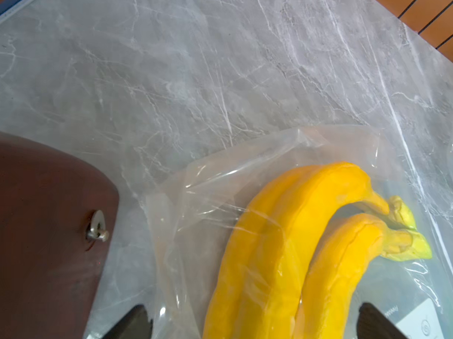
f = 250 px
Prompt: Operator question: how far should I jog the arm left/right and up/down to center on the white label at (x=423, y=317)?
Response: Right by 11.9 cm, down by 7.6 cm.

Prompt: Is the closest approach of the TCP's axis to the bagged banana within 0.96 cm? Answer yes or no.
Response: No.

